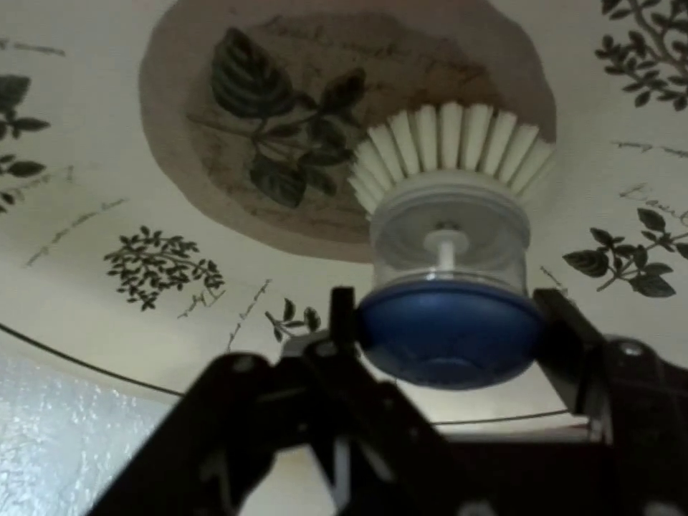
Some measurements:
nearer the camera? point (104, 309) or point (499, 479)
That's point (499, 479).
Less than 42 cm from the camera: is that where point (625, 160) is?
yes
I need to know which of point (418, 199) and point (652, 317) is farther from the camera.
Point (652, 317), it's more distant.
